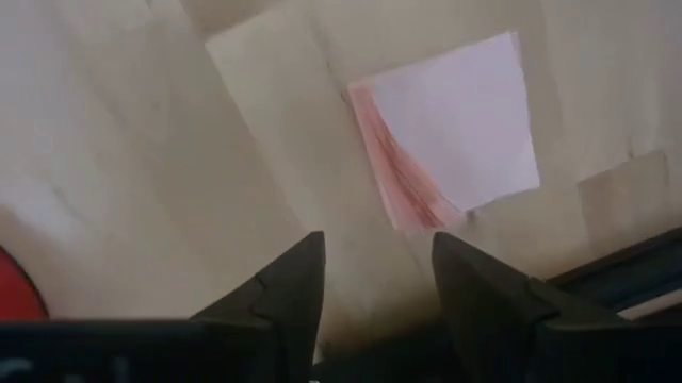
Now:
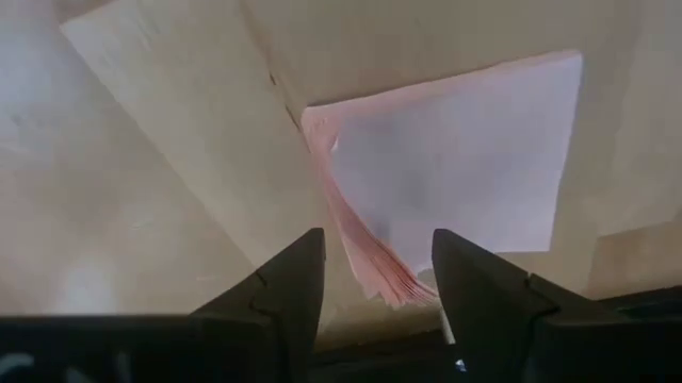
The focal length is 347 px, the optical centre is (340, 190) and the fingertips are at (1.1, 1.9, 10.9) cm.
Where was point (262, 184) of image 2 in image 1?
[319, 147]
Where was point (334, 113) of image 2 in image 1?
[368, 85]
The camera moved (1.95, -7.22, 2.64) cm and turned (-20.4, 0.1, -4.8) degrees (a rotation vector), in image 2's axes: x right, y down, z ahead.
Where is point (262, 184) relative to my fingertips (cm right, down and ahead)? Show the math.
In image 1: (319, 147)
Lens distortion: small
Without the rotation = (319, 147) rotated by (20.4, -0.1, 4.8) degrees = (326, 8)
Disparity in y = 8 - 184 = -176 px
Pixels from centre = 8 - 190 = -182 px
Depth = (focal length * move down - pixels from centre * move ahead) / disparity = (347 * (-7.22) - (-182) * 2.64) / (-176) = (-2505.34 - (-480.48)) / (-176) = -2024.86 / (-176) = 11.5 cm
Right of the camera = (x - centre x) * depth / focal length = (262 - 340) * 11.5 / 347 = -2.6 cm
Down from the camera = (y - centre y) * depth / focal length = (184 - 190) * 11.5 / 347 = -0.2 cm
Offset = (right, down, depth) - fingertips = (-2.6, -0.2, 11.5) - (1.1, 1.9, 10.9) = (-3.7, -2.1, 0.6) cm
Between the fingers? maybe
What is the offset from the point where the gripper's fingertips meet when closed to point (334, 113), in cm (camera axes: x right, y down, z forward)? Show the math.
In image 1: (368, 85)
Lens distortion: small
Without the rotation = (368, 85) rotated by (20.4, -0.1, 4.8) degrees = (389, -70)
Disparity in y = -70 - 113 = -183 px
Pixels from centre = -70 - 190 = -260 px
Depth = (focal length * move down - pixels from centre * move ahead) / disparity = (347 * (-7.22) - (-260) * 2.64) / (-183) = (-2505.34 - (-686.4)) / (-183) = -1818.94 / (-183) = 9.9 cm
Right of the camera = (x - centre x) * depth / focal length = (334 - 340) * 9.9 / 347 = -0.2 cm
Down from the camera = (y - centre y) * depth / focal length = (113 - 190) * 9.9 / 347 = -2.2 cm
Offset = (right, down, depth) - fingertips = (-0.2, -2.2, 9.9) - (1.1, 1.9, 10.9) = (-1.3, -4.1, -1.0) cm
Between the fingers? no
